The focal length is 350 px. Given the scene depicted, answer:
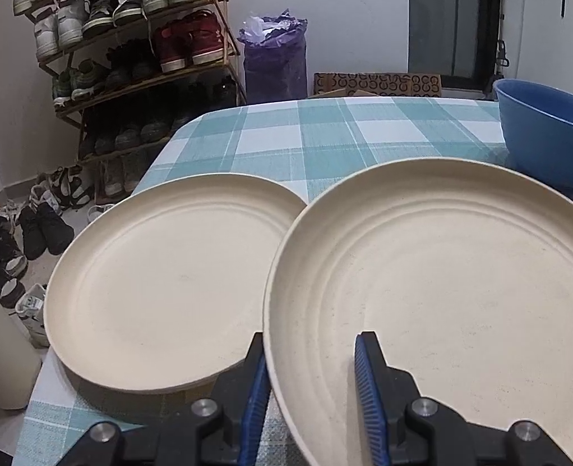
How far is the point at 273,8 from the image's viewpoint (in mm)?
1032

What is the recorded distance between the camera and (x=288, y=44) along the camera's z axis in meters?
0.839

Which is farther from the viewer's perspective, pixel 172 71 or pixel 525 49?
pixel 525 49

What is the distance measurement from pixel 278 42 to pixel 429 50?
1.326 meters

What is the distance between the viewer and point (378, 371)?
0.093 metres

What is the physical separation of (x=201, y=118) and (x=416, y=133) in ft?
1.063

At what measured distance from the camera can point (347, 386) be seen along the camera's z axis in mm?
119

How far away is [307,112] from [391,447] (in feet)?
1.533

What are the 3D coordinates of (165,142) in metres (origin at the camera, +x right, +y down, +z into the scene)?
(-0.416, -0.311, 1.101)

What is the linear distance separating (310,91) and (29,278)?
1.221m

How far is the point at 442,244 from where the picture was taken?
0.169 metres

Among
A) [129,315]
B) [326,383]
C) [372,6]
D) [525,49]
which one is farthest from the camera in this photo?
[525,49]

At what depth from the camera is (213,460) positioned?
64mm

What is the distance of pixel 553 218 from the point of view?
16.0 centimetres

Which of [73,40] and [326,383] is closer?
[326,383]

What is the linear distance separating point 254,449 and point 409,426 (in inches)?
1.54

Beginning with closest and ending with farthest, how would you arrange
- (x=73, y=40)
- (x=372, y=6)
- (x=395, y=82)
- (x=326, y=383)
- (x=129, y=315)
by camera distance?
(x=326, y=383) → (x=129, y=315) → (x=73, y=40) → (x=372, y=6) → (x=395, y=82)

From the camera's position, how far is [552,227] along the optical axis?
16.0cm

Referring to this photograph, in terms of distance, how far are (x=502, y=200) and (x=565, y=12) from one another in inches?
73.82

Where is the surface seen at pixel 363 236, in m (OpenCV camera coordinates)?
(0.039, 0.001, 0.173)

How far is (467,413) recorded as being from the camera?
0.354 feet

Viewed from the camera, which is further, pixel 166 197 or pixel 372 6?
pixel 372 6

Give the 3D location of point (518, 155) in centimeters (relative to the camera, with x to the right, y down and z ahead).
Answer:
(23.0, -8.2, 28.2)
